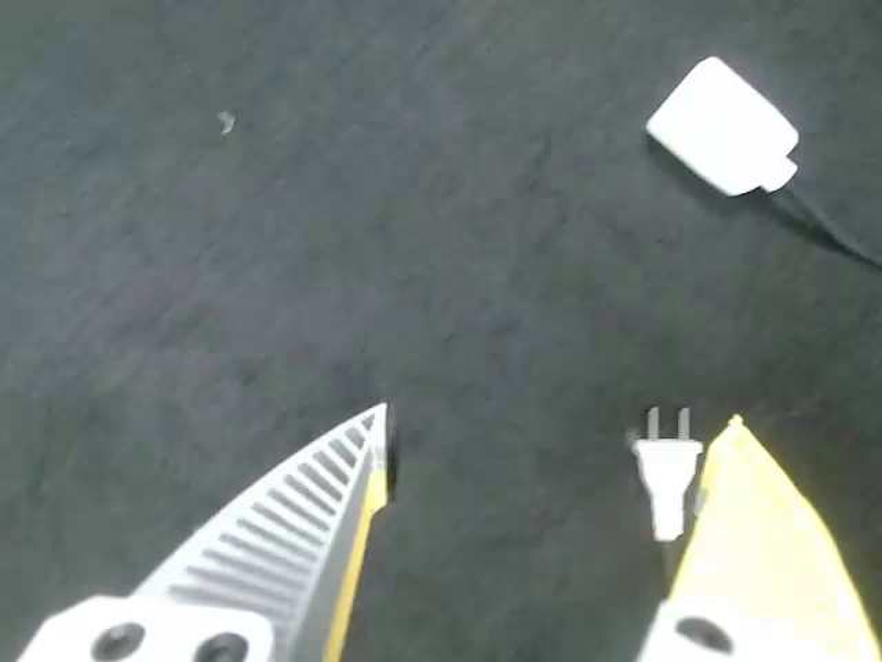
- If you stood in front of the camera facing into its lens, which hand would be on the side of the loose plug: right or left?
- Left.
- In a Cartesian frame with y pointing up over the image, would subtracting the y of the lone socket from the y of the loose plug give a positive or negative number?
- Negative.
